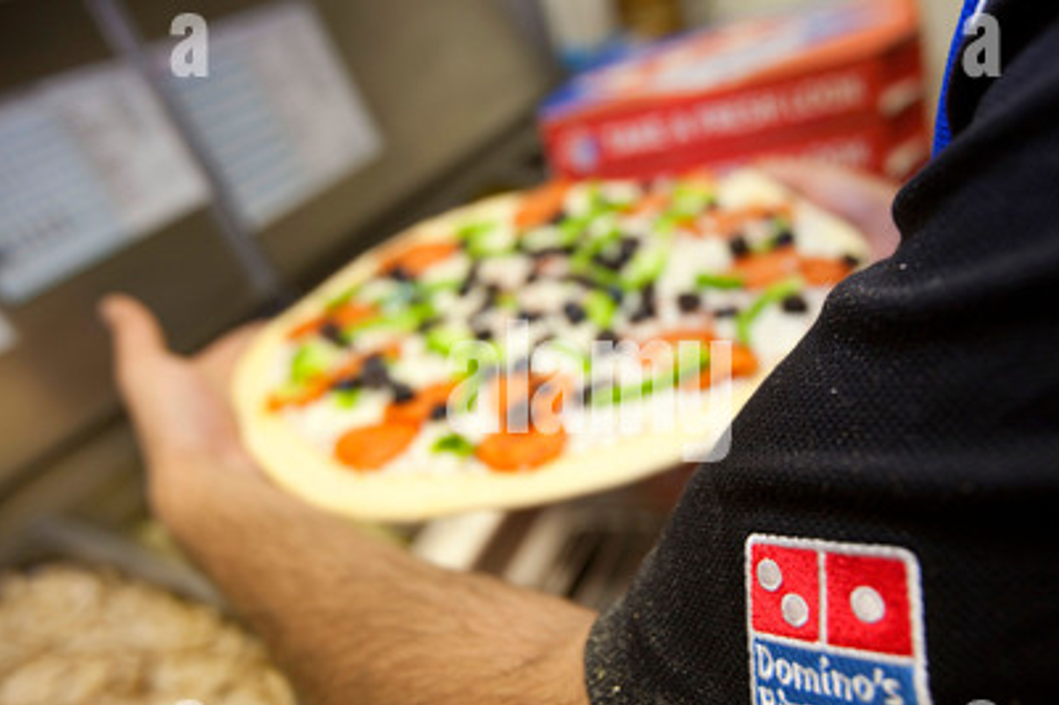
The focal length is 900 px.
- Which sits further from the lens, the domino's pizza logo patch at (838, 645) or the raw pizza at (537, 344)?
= raw pizza
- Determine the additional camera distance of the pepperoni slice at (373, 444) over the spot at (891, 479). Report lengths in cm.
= 24.2
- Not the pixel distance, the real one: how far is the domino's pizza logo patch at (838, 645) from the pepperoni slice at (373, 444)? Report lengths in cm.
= 28.6
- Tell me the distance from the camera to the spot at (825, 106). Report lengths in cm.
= 57.8
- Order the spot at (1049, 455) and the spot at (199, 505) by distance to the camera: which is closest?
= spot at (1049, 455)
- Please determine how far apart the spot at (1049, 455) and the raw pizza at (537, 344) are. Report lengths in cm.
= 32.7
